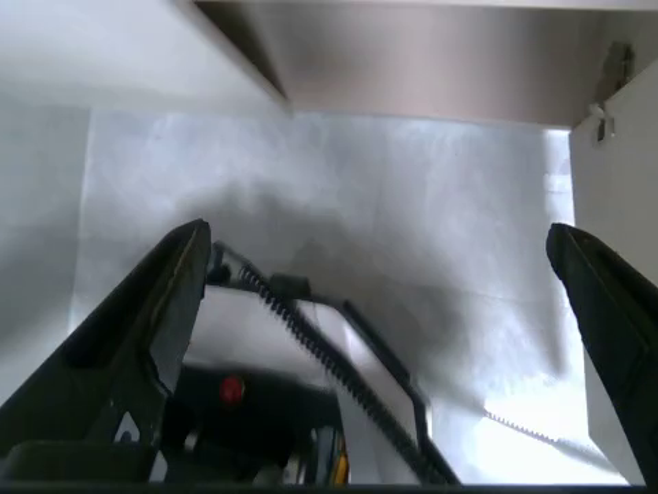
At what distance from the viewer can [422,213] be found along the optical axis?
0.71m

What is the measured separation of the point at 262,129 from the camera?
0.78 meters

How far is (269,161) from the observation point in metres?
0.79

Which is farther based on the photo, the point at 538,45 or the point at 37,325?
the point at 37,325

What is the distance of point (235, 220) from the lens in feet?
2.67

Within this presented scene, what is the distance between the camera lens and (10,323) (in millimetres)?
767

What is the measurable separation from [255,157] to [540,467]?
67.8cm

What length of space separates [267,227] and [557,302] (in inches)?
19.02

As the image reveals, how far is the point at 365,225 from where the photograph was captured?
0.74 meters

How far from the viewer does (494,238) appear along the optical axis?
68.4 centimetres

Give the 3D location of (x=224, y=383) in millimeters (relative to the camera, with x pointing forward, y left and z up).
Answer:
(614, 140, -184)

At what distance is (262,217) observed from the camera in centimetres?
79.9

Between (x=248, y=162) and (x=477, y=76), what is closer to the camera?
(x=477, y=76)

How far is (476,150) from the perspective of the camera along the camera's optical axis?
2.241 ft

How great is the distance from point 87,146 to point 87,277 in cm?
25.2

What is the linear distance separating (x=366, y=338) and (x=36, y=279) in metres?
0.60

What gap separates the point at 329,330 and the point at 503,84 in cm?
39.1

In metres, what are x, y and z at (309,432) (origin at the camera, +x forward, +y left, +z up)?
(0.575, 0.025, -0.237)

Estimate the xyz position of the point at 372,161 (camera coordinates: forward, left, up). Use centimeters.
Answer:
(73.7, -7.1, 14.0)

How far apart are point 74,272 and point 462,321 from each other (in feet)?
2.38
